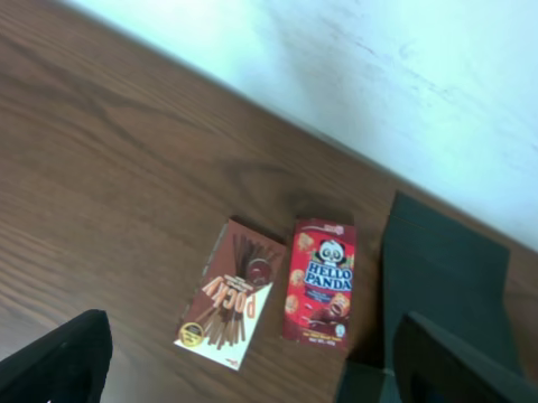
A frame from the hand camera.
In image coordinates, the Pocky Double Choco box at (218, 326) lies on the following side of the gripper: left.
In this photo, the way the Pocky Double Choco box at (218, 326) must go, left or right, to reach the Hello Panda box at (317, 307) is right.
